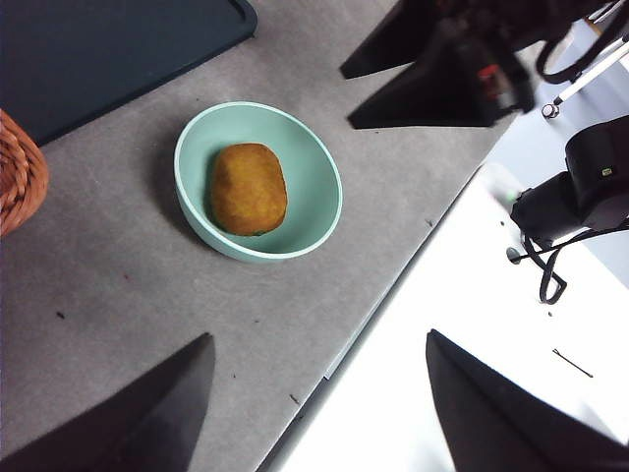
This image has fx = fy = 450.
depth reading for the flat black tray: 34.4cm
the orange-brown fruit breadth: 5.4cm
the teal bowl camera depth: 34.7cm
